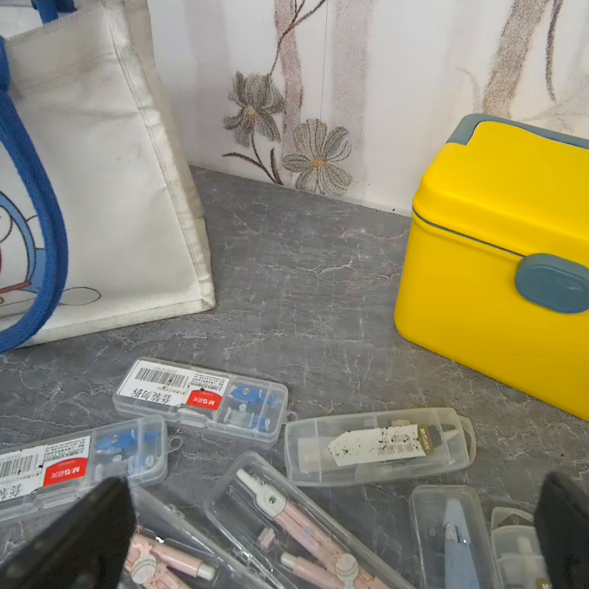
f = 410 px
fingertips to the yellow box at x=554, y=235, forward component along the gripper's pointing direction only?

Approximately 0.177 metres.

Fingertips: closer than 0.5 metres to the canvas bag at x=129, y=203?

Yes

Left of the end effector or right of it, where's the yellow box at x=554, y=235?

It's right for the yellow box at x=554, y=235.

